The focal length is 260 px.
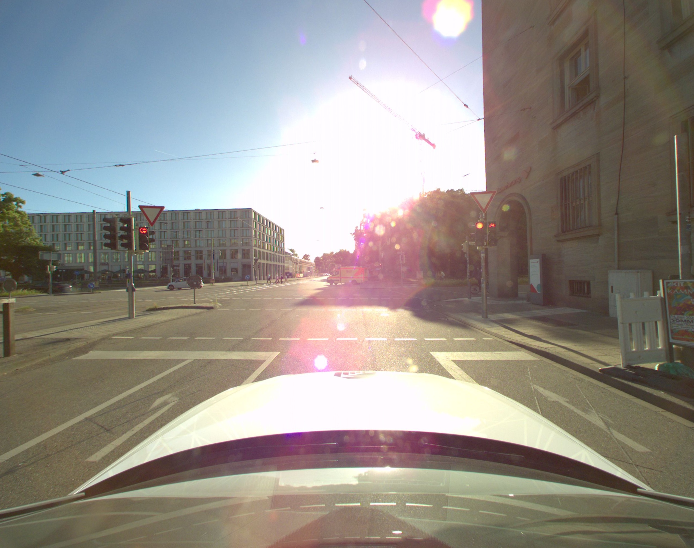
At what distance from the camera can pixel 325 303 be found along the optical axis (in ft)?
45.3

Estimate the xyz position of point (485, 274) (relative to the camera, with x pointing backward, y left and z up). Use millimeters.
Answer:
(-17467, -8951, -153)

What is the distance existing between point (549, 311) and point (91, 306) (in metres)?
22.0

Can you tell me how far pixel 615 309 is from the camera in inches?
144

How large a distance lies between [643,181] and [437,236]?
119ft

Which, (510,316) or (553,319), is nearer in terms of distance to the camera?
(553,319)

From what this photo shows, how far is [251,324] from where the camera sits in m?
8.13

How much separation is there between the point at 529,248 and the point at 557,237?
1.67m

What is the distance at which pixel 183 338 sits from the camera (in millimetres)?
6409

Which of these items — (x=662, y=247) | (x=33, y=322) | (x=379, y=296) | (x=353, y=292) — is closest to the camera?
(x=662, y=247)

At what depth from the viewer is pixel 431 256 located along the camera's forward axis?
42651 millimetres

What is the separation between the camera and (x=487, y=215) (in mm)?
14332

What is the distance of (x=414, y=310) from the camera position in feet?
36.4

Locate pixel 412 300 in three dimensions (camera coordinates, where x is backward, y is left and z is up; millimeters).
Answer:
(-14850, -3466, -1599)

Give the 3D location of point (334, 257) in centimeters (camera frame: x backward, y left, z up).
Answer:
(-7641, 523, 449)

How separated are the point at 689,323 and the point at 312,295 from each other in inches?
675

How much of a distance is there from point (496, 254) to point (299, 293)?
13.5 m

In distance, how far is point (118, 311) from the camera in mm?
11767

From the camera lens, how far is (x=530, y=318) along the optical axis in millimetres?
7934

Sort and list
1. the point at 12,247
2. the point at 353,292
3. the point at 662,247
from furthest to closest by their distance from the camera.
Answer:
the point at 12,247 → the point at 353,292 → the point at 662,247

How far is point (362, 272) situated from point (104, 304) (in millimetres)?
27593

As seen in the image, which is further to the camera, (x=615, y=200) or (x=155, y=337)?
(x=615, y=200)

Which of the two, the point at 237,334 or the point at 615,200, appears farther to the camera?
the point at 615,200
